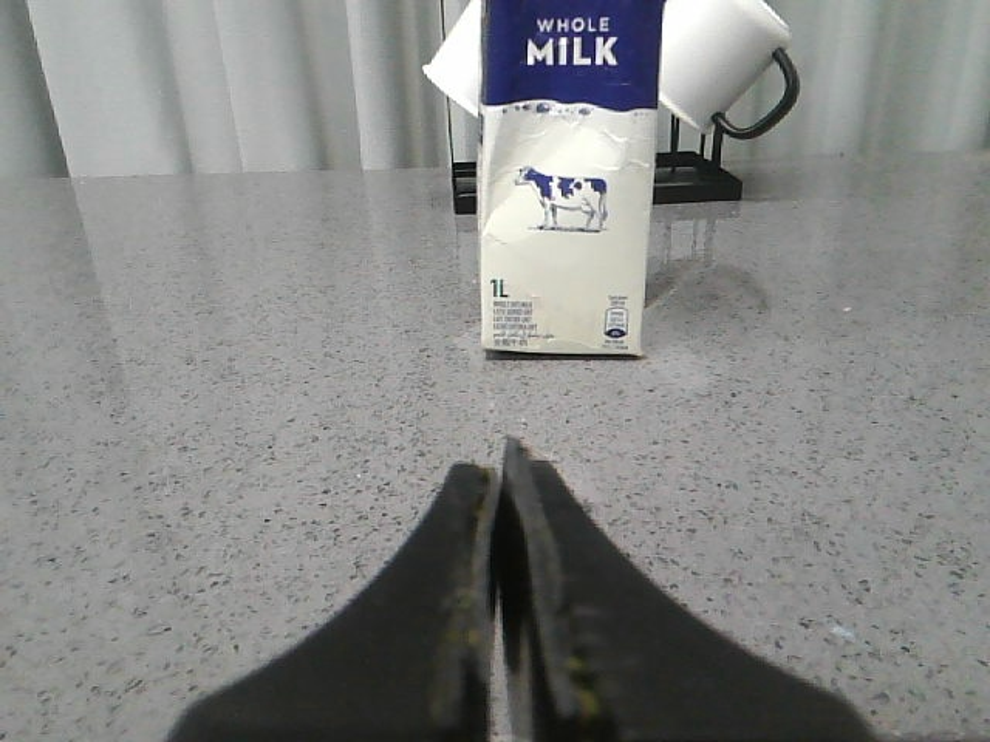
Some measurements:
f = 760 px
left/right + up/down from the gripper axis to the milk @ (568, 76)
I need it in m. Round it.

0.03 m to the right; 0.06 m up

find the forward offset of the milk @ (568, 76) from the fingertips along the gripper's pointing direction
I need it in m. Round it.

approximately 0.22 m

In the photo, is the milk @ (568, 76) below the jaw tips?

no

